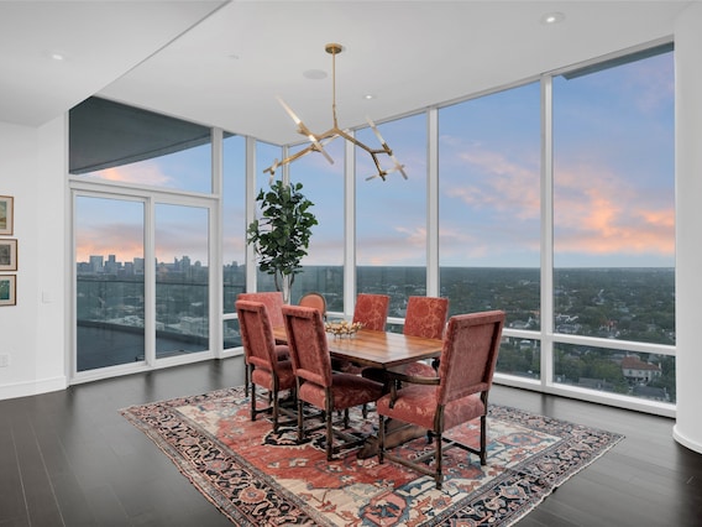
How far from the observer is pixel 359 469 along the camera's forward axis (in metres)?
3.02

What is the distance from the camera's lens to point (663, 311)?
13.5 feet

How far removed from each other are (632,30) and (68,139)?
5.77m

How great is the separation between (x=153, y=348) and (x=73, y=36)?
13.5 ft

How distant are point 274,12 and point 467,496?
11.8 feet

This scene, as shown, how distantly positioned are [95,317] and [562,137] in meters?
5.73

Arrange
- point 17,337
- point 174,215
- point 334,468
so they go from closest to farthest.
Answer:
point 334,468 < point 17,337 < point 174,215

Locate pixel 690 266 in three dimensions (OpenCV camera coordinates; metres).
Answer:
(2.58, 0.02, 3.38)

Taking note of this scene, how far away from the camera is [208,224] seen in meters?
6.69

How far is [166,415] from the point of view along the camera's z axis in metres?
4.13

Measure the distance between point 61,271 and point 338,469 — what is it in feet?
13.1

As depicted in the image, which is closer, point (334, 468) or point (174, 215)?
point (334, 468)

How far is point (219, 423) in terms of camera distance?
389 cm

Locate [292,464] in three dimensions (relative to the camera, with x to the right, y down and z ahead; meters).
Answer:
(-0.40, 1.37, 3.11)

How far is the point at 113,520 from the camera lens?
246 cm

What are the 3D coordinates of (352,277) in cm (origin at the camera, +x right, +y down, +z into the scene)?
(3, 21, 683)

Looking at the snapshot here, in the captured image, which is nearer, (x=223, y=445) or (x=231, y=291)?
(x=223, y=445)

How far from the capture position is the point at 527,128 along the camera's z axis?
16.5 feet

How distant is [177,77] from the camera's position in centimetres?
471

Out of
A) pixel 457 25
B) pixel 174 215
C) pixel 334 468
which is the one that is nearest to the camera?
pixel 334 468

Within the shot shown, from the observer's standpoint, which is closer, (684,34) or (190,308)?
(684,34)

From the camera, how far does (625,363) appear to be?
14.1ft

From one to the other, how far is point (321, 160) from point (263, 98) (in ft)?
6.80
